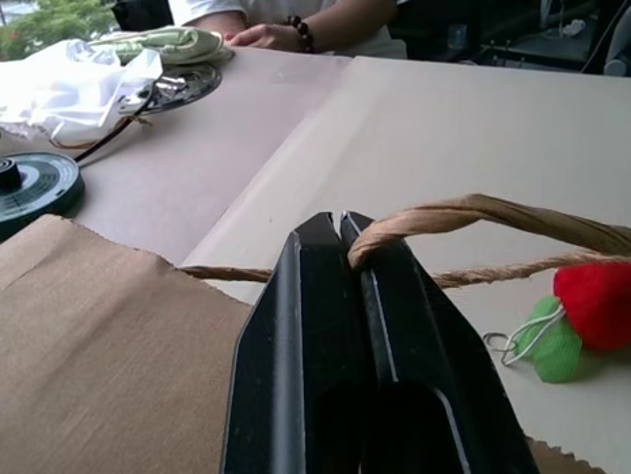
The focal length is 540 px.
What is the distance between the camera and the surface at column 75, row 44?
649 mm
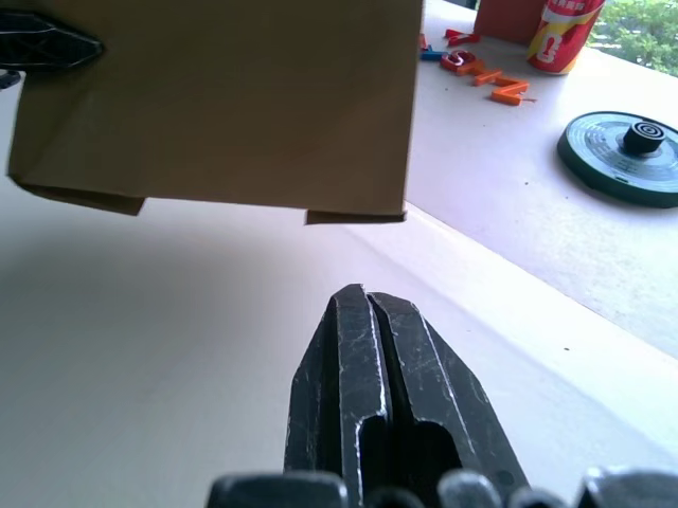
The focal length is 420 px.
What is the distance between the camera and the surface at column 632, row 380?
223 mm
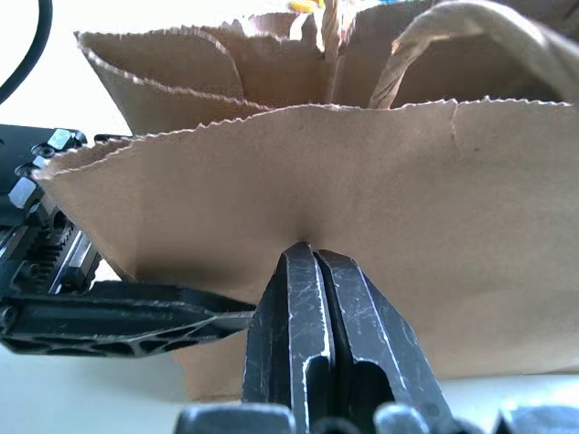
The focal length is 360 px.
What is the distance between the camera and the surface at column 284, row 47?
98 mm
